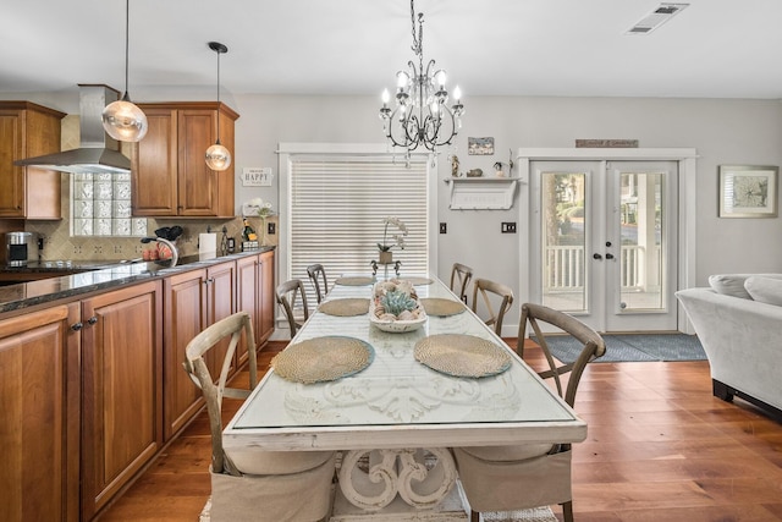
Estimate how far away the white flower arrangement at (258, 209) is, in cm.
389.9
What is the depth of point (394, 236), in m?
3.943
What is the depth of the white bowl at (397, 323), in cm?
148.8
